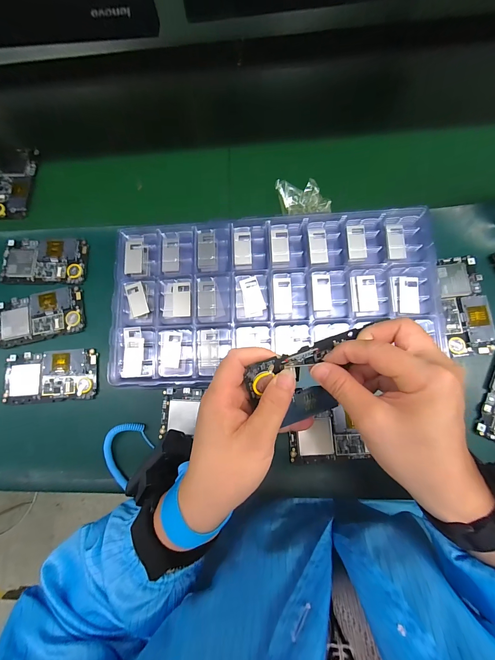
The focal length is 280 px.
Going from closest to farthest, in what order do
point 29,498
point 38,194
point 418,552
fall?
point 418,552, point 38,194, point 29,498

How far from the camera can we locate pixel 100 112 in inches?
24.50

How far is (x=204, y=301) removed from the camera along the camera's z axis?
0.35 meters

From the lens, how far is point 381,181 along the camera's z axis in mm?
546

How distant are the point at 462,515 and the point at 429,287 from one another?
9.63 inches

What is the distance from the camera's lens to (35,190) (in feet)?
1.46

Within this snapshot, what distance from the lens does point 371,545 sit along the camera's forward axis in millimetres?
221

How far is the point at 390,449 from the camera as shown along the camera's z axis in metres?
0.17

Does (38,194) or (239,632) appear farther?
(38,194)

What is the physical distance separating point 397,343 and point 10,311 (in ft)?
1.59

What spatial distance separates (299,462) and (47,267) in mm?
434

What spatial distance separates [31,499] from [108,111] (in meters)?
1.29

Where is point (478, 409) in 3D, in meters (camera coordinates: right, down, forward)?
(0.274, 0.095, 0.335)

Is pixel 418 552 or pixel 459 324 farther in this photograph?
pixel 459 324

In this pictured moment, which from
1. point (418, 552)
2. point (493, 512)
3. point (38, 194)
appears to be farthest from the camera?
point (38, 194)

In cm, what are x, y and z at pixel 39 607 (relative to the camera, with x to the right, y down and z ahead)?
(-16.5, 22.1, 22.4)

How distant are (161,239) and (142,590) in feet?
1.14

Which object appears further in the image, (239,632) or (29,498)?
(29,498)

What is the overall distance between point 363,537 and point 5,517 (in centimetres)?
136.0

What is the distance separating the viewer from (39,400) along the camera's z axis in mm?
374

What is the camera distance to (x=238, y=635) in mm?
175

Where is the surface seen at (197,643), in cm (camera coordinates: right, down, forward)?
(-3.1, 19.6, 17.7)

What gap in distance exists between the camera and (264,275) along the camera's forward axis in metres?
0.35
